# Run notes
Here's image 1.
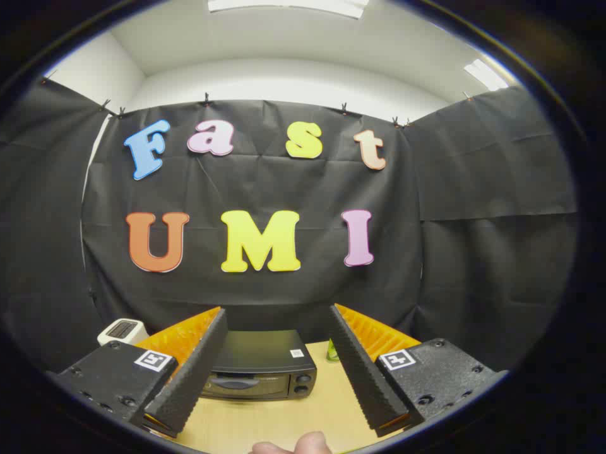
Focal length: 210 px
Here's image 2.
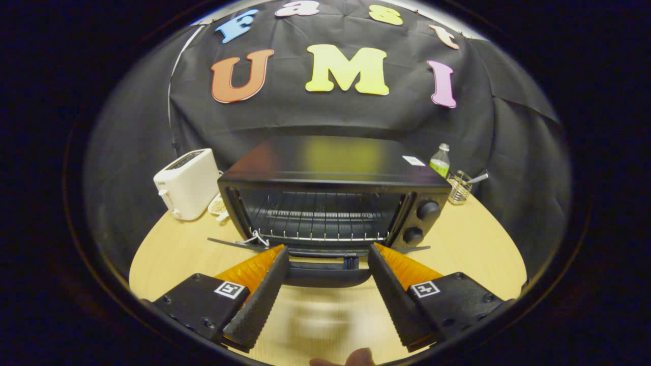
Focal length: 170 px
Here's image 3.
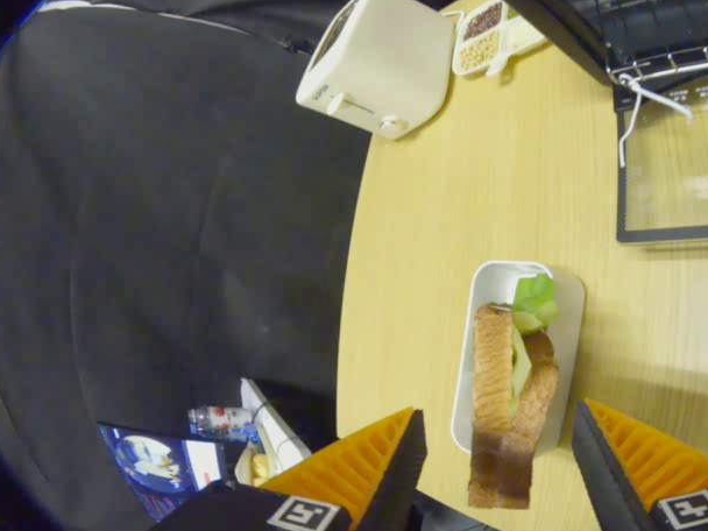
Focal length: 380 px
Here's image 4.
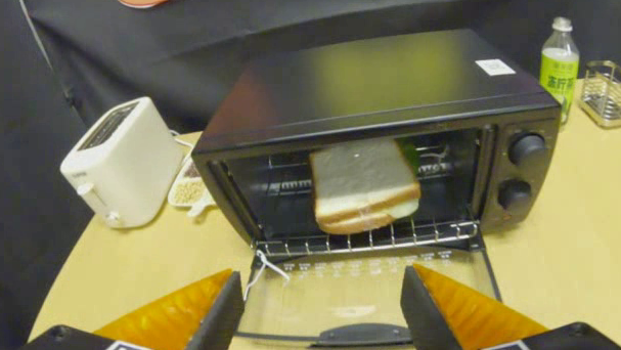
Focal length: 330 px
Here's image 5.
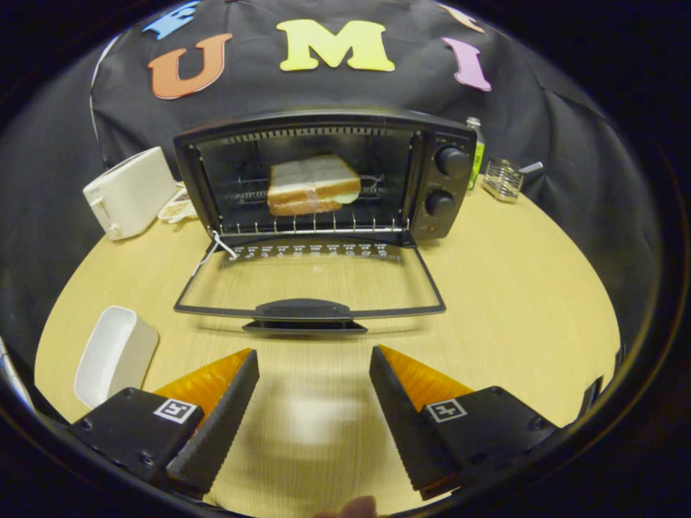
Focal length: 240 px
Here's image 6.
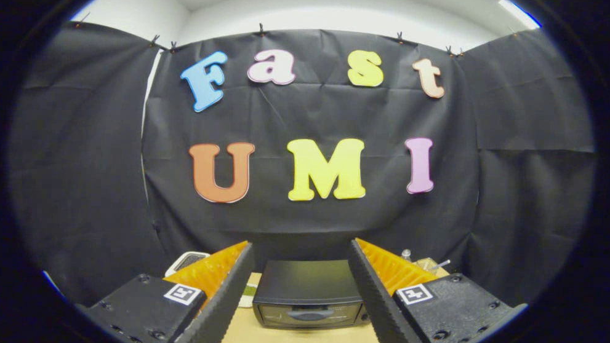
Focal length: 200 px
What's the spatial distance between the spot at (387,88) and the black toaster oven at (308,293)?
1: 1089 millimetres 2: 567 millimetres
1: 1089 millimetres
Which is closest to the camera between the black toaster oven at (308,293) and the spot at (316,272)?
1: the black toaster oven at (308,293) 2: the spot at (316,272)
1: the black toaster oven at (308,293)
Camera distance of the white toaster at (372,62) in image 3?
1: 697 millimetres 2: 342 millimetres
2: 342 millimetres
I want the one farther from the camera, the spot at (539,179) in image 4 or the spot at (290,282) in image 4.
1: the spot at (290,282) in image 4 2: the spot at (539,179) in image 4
1: the spot at (290,282) in image 4
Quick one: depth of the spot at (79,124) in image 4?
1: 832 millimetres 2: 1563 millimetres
1: 832 millimetres
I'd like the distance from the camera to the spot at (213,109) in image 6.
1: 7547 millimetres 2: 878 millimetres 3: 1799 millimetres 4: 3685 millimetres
2: 878 millimetres
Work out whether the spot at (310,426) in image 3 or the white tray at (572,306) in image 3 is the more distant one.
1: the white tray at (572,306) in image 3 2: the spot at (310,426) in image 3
2: the spot at (310,426) in image 3
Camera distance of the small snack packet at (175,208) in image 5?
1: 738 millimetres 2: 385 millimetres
2: 385 millimetres
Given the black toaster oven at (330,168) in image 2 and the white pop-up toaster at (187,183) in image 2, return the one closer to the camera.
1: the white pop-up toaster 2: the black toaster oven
2: the black toaster oven
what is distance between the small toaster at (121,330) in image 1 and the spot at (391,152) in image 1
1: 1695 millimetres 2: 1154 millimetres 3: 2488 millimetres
1: 1695 millimetres
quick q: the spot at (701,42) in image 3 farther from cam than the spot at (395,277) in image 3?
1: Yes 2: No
2: No
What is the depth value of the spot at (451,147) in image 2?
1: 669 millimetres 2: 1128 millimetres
1: 669 millimetres
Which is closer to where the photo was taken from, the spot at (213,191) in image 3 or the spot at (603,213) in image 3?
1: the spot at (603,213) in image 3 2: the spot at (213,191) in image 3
1: the spot at (603,213) in image 3
